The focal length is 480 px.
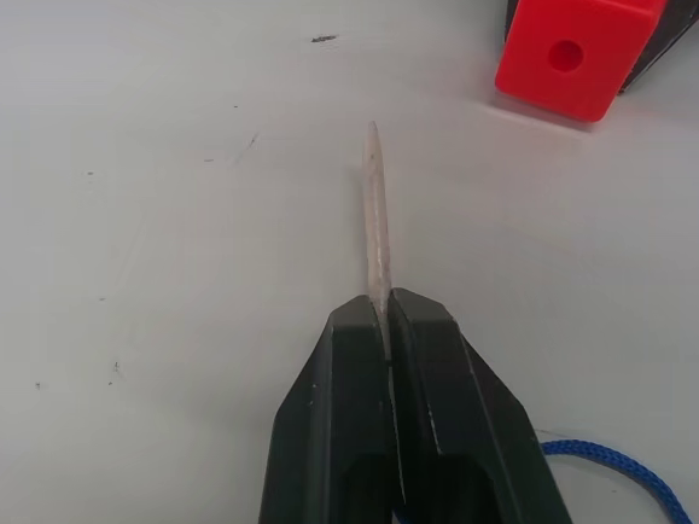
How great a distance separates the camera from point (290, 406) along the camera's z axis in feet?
0.227

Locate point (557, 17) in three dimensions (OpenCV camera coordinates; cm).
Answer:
(4.9, -5.8, 11.2)

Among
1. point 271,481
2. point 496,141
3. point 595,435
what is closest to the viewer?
point 271,481

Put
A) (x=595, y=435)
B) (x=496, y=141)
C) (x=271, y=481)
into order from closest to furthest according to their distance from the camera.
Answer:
(x=271, y=481) → (x=595, y=435) → (x=496, y=141)

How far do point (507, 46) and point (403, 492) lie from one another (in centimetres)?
11.0

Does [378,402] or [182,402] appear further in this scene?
[182,402]

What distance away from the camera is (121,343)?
111 millimetres

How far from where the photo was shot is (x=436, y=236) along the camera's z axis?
11.7 cm

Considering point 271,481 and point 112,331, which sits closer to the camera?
point 271,481

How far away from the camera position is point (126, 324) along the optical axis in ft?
0.372

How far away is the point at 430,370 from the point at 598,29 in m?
0.093

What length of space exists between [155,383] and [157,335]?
1.2 centimetres

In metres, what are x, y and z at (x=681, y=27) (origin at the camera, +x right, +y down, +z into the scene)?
(0.084, -0.060, 0.122)

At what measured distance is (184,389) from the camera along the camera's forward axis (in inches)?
4.08

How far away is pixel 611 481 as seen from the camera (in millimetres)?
91

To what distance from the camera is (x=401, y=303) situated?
85 millimetres

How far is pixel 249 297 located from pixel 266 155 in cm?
4.6

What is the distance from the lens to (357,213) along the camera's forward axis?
0.399ft

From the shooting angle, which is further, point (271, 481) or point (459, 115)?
point (459, 115)

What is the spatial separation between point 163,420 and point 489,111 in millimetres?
119

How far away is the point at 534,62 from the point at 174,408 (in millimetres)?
121

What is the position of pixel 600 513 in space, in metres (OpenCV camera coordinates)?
(0.047, 0.047, 0.089)

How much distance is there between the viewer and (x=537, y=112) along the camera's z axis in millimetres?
138
